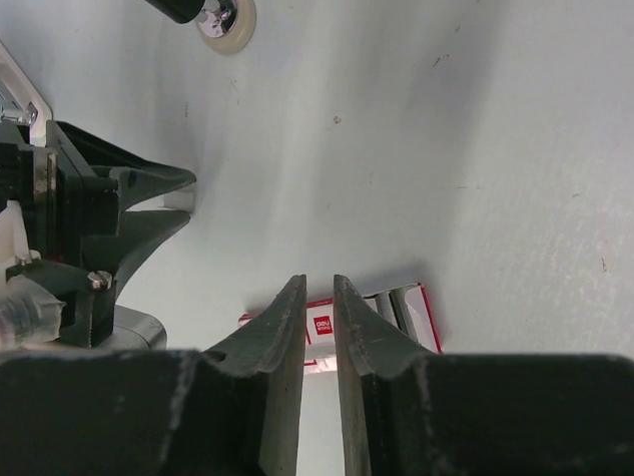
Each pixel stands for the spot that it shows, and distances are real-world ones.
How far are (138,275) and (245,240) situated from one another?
0.349 feet

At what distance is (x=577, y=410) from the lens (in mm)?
30

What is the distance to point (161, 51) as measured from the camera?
26.7 cm

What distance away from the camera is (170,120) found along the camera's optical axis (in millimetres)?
268

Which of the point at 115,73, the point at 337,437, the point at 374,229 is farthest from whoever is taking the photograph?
the point at 115,73

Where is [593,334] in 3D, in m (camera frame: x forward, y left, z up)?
(0.175, -0.126, -0.044)

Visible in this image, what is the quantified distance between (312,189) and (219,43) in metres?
0.108

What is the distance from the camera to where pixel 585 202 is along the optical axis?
170 millimetres

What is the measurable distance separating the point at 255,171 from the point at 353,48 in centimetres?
8.9

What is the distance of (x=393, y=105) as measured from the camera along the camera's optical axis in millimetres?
201

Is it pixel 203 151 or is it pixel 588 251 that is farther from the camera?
pixel 203 151

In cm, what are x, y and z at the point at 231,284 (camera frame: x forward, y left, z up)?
(26.0, 5.6, -3.1)

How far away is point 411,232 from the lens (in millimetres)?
205

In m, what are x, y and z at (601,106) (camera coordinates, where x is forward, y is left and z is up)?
(0.163, -0.121, 0.056)

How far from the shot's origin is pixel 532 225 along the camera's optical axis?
0.590 ft

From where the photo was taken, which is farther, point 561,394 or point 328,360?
point 328,360

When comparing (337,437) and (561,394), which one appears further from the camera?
(337,437)

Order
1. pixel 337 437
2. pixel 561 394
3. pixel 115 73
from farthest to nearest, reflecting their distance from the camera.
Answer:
pixel 115 73, pixel 337 437, pixel 561 394

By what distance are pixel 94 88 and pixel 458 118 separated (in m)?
0.268

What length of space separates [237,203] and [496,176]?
151 millimetres

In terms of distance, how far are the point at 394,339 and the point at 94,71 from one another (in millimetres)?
318

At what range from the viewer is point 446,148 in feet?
0.629

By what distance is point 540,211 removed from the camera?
0.178 meters
